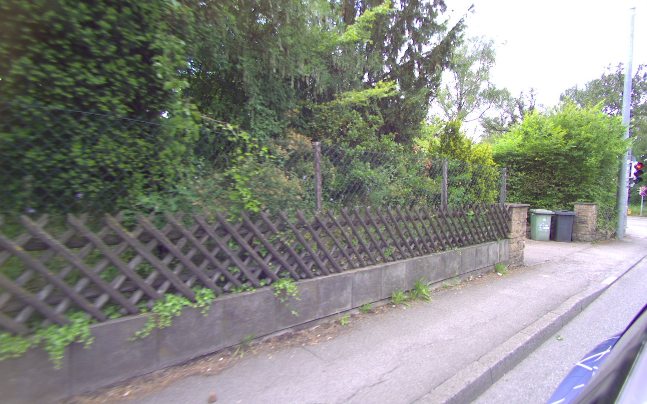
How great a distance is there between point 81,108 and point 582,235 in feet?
45.6

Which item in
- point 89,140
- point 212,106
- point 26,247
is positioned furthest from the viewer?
point 212,106

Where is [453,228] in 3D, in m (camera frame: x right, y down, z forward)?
(2.29, 0.50, 5.73)

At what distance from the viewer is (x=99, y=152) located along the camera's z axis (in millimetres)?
2562

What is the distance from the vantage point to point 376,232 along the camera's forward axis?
408 centimetres

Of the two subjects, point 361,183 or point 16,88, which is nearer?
point 16,88

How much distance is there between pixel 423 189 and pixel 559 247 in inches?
246

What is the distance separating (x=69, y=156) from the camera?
2455 mm

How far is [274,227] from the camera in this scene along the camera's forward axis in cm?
308

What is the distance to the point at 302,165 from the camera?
4.84 meters

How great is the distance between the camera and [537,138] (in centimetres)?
1184

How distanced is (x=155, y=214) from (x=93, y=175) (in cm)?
73

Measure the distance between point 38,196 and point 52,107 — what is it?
2.59ft

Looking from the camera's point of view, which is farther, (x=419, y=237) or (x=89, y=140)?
(x=419, y=237)

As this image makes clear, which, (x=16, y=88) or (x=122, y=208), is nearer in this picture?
(x=16, y=88)

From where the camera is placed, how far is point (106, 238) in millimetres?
2199

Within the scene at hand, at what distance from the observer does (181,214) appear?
2598 mm

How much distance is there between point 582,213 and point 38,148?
14.1m

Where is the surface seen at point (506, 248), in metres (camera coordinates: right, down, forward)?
(3.59, 0.94, 6.43)

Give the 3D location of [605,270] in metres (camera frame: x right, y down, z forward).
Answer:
(5.97, 1.46, 6.97)

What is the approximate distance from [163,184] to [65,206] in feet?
2.82

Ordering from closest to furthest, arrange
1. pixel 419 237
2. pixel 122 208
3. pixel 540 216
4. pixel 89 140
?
pixel 89 140
pixel 122 208
pixel 419 237
pixel 540 216

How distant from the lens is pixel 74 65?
7.35ft
